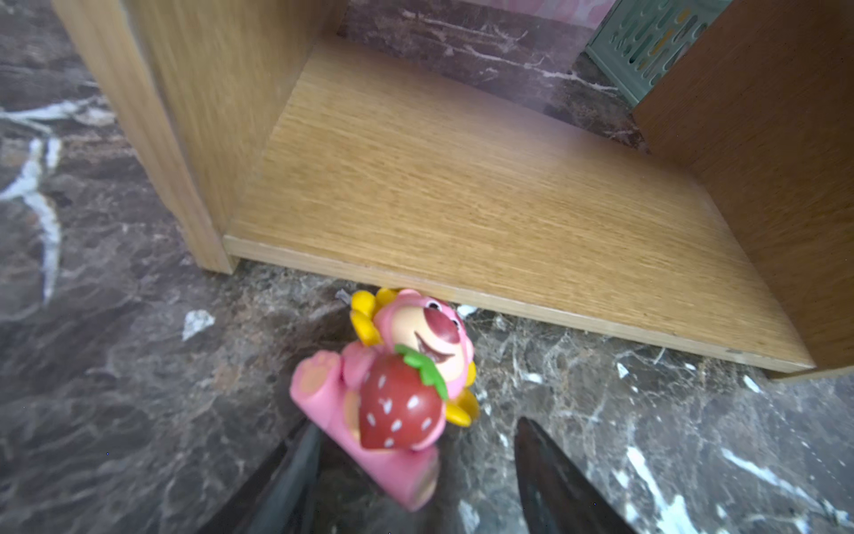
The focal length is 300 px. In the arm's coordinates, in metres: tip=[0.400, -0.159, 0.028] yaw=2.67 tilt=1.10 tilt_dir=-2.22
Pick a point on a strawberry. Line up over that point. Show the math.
Strawberry: pixel (392, 383)
Spot straight below the gripper: (417, 435)
Gap right in the image: about -0.016 m
Gap up in the image: about 0.007 m
Image right, in the arm's axes = (cos(yaw), sin(yaw)) = (cos(2.67), sin(2.67)) = (-0.891, 0.454)
Image up, in the arm's axes = (-sin(yaw), cos(yaw)) = (-0.454, -0.891)
Move = gap right * image right + gap up * image up = -0.016 * (-0.891, 0.454) + 0.007 * (-0.454, -0.891) = (0.011, -0.014) m
Goal = tip + move = (0.400, -0.159) + (0.011, -0.014) = (0.411, -0.173) m
Length of the move = sqrt(0.011^2 + (-0.014)^2) = 0.018 m
Already lined up (within 0.02 m)? 0.018 < 0.02, so yes
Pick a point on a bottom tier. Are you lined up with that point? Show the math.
Bottom tier: pixel (461, 185)
Spot straight below the gripper: (417, 435)
Gap right in the image: about 0.020 m
Gap up in the image: about 0.104 m
Image right, in the arm's axes = (cos(yaw), sin(yaw)) = (cos(2.67), sin(2.67)) = (-0.891, 0.454)
Image up, in the arm's axes = (-sin(yaw), cos(yaw)) = (-0.454, -0.891)
Move = gap right * image right + gap up * image up = 0.020 * (-0.891, 0.454) + 0.104 * (-0.454, -0.891) = (-0.065, -0.084) m
Goal = tip + move = (0.400, -0.159) + (-0.065, -0.084) = (0.335, -0.243) m
Length of the move = sqrt((-0.065)^2 + (-0.084)^2) = 0.106 m
Lined up (within 0.02 m)? 0.106 >= 0.02, so no
